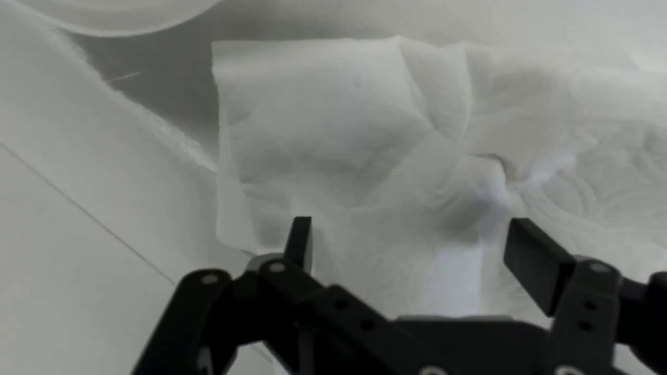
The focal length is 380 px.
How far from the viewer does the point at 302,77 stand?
15.5 cm

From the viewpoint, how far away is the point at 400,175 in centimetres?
16.7

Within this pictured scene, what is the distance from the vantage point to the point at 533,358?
83 mm

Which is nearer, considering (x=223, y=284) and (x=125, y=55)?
(x=223, y=284)

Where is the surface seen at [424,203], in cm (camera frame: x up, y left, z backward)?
(-0.6, -3.8, -16.3)

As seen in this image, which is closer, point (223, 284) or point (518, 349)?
point (518, 349)

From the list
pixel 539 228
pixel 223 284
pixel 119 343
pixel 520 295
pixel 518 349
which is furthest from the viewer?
pixel 119 343

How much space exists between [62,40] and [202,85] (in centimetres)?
7.2

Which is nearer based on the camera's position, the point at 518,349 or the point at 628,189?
the point at 518,349

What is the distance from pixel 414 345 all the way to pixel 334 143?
0.10m

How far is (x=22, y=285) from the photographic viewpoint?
0.22m

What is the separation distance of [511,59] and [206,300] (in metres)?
0.14

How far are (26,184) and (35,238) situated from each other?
3.2 cm

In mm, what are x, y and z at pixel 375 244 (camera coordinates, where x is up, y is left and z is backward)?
(-25, -18, -173)

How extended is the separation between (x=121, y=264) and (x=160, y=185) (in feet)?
0.19

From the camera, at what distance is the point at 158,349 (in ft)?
0.27

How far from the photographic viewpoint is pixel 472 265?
175 mm

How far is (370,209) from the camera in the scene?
17.1 centimetres

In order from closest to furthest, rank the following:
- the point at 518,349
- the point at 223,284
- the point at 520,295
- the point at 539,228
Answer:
the point at 518,349 → the point at 223,284 → the point at 539,228 → the point at 520,295

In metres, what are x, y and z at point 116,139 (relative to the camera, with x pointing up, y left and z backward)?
(0.027, 0.117, -0.204)

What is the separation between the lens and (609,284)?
0.356ft

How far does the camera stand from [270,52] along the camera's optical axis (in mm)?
158

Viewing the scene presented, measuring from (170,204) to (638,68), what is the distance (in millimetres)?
230
